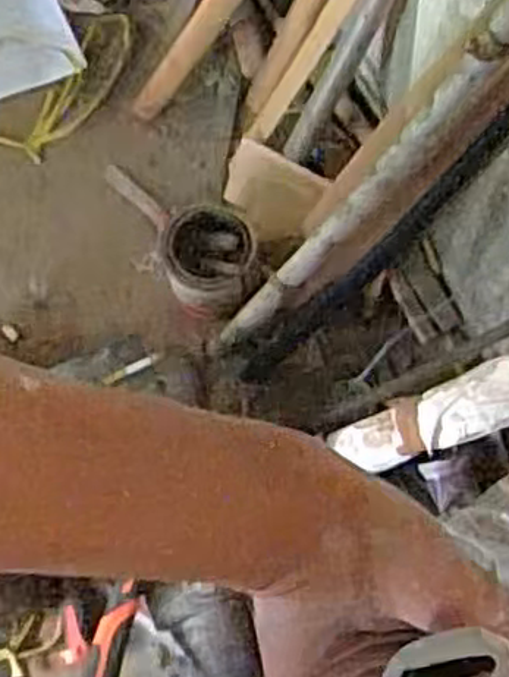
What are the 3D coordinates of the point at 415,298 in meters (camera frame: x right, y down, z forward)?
(0.201, -0.050, 1.212)

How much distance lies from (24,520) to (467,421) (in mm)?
682

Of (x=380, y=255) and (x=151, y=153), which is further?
(x=151, y=153)

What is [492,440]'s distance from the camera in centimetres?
124.0

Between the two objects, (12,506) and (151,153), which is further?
(151,153)

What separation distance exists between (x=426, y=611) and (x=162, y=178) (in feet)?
3.475

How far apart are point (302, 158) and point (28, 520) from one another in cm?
101.7

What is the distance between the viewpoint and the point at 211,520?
29.8 cm

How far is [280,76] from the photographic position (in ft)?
4.219

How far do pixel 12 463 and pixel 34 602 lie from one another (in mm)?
893

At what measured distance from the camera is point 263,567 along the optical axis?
0.307 meters

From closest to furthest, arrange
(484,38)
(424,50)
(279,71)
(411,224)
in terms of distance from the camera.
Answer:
(484,38) → (411,224) → (424,50) → (279,71)

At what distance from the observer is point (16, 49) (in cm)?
136.4

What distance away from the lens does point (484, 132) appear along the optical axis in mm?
853

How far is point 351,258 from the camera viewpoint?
106.6 centimetres

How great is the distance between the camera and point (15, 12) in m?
1.410

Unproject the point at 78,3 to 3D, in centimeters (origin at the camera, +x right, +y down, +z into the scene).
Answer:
(-24.9, -47.6, 140.0)

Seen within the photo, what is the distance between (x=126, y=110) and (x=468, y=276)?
1.738 feet

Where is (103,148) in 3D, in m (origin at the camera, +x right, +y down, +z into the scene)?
(-0.204, -0.259, 1.345)

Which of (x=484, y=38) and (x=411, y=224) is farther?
(x=411, y=224)

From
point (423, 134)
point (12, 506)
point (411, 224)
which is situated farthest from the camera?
point (411, 224)

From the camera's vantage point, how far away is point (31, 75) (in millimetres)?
1344

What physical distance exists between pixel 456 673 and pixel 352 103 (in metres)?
1.055
